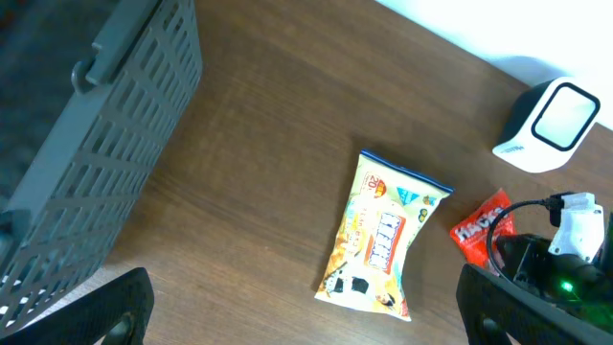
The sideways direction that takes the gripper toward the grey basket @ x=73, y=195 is left.
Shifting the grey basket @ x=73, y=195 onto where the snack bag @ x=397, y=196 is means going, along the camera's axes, 30.3 cm to the right, 1.6 cm down and 19.9 cm forward.
